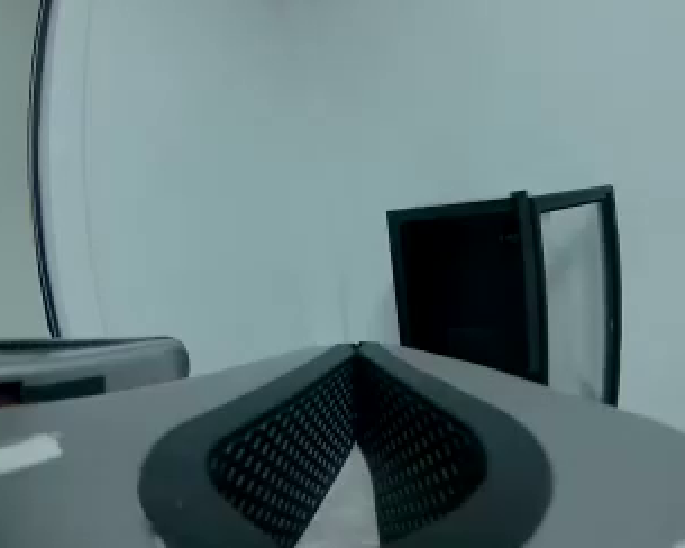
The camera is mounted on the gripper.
the spot at pixel (241, 349) depth from viewpoint (meters) = 1.313
the spot at pixel (52, 133) depth from viewpoint (meters) = 0.748
the spot at pixel (425, 75) depth from viewpoint (meters) = 1.120
the spot at pixel (414, 111) depth from viewpoint (meters) = 1.188
the spot at pixel (436, 131) depth from viewpoint (meters) = 1.165
the spot at pixel (133, 295) depth from viewpoint (meters) = 0.993
